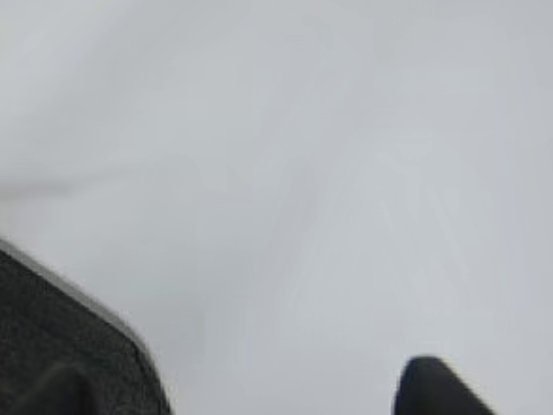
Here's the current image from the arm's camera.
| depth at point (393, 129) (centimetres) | 35.3 |
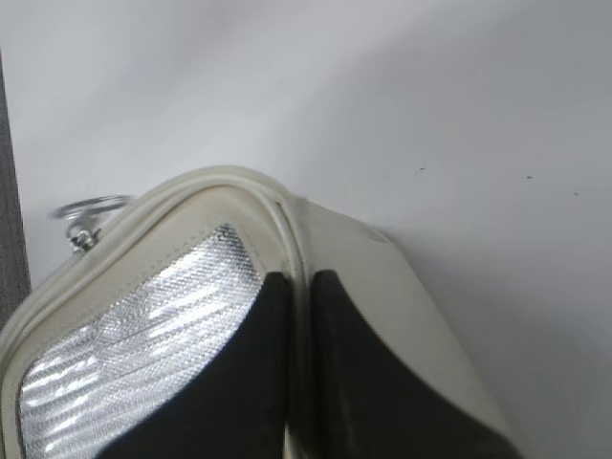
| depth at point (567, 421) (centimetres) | 19.8 |
